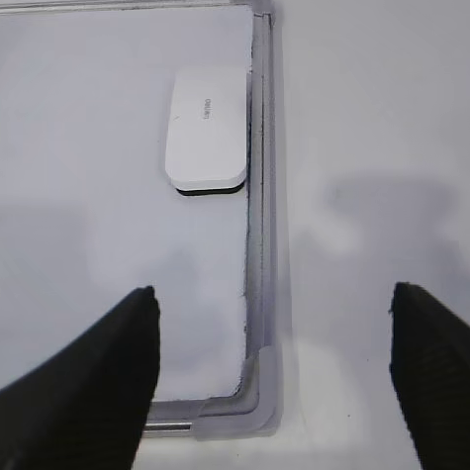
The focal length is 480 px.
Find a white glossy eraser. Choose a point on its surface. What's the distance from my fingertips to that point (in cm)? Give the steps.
Where the fingertips would meet: pixel (273, 316), depth ≈ 12.1 cm
White glossy eraser: pixel (207, 141), depth ≈ 38.6 cm
Ahead = object depth - fingertip depth = 38.6 - 12.1 = 26.5 cm
Right of the fingertips ≈ -5.6 cm
Down from the fingertips ≈ -8.4 cm
Distance = √(ahead² + right² + down²) = √(26.5² + (-5.6)² + (-8.4)²) = 28.4 cm
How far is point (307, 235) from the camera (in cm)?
36.5
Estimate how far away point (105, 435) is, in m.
0.085
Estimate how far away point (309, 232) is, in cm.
36.7
